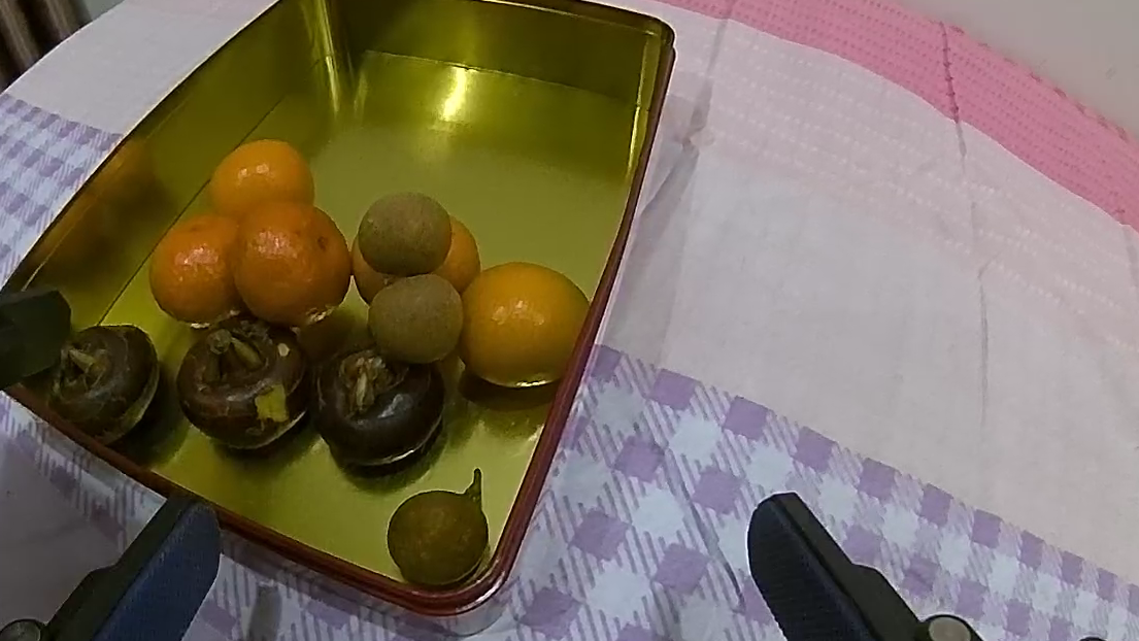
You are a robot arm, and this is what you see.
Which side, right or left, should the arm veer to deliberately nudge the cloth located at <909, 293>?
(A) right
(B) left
A
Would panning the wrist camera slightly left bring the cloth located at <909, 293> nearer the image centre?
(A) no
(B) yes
A
